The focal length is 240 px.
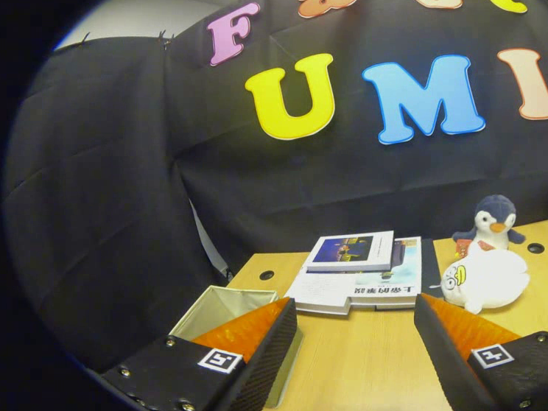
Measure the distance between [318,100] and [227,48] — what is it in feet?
1.728

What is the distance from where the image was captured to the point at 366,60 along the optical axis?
0.591 meters

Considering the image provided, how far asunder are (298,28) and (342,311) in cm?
101.3

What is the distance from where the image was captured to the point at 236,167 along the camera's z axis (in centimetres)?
97.7

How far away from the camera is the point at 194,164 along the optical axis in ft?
3.605

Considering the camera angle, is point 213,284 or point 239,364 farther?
point 213,284

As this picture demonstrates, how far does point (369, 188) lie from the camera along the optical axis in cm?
75.4

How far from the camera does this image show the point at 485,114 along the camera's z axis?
1.507 ft

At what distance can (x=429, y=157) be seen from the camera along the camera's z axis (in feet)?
2.006

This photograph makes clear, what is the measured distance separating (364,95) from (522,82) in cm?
53.1

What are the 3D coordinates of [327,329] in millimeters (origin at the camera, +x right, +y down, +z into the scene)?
(98, 323, 474)

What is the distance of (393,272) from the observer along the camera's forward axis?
485 mm

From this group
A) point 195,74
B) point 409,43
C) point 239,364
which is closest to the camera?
point 239,364

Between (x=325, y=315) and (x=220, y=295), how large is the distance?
0.254 metres

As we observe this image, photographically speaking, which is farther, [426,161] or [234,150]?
[234,150]

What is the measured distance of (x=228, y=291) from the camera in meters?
0.508

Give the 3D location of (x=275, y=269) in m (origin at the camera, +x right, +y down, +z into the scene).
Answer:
(-0.003, 0.255, 0.834)

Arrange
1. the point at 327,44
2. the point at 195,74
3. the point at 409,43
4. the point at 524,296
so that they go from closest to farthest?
the point at 524,296 → the point at 409,43 → the point at 327,44 → the point at 195,74

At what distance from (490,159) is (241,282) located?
0.971 metres

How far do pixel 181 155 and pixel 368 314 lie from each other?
3.575ft

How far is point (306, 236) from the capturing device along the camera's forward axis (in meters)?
0.948

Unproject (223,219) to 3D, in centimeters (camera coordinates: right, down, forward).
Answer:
(-24.3, 7.5, 113.1)

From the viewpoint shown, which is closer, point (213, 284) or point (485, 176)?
point (485, 176)
